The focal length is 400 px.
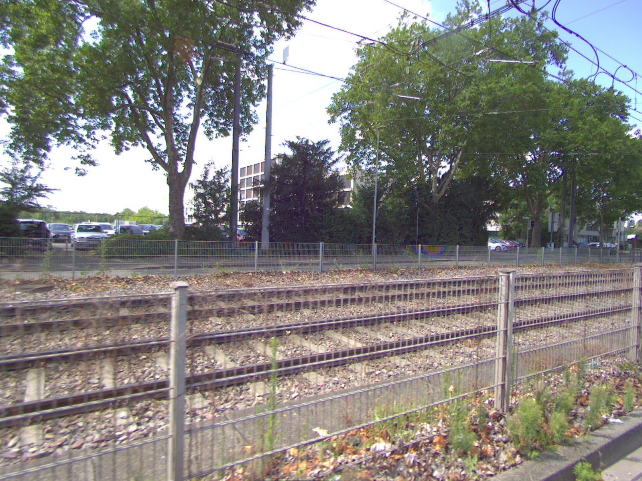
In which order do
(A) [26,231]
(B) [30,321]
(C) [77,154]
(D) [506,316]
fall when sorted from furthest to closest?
(A) [26,231], (C) [77,154], (B) [30,321], (D) [506,316]

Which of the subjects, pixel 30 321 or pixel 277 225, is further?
pixel 277 225

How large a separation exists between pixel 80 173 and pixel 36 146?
200cm

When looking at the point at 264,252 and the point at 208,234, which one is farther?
the point at 264,252

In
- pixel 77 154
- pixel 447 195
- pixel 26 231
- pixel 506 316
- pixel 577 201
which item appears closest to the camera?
pixel 506 316

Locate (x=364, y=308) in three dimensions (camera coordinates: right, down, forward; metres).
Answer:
(0.90, 1.39, 8.38)

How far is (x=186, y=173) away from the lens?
21192 mm

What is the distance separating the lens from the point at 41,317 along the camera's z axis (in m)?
6.79

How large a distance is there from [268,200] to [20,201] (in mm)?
12973

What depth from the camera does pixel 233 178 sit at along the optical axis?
23.0m

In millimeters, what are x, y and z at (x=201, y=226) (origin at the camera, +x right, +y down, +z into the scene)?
(-6642, -728, 21567)

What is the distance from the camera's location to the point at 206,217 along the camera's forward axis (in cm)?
2180

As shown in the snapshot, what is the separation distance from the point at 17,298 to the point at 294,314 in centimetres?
587

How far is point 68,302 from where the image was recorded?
7.81 meters

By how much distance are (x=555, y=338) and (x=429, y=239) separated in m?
26.3

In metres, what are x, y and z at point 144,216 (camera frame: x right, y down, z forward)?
(-10.32, -1.34, 22.58)

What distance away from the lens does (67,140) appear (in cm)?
1773

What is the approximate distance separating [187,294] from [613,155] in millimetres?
43678

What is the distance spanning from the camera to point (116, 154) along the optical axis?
26.8 m

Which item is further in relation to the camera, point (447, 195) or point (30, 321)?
point (447, 195)

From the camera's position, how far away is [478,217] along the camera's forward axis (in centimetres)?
3597

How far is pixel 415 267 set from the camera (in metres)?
16.5

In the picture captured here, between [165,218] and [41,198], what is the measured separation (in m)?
5.60
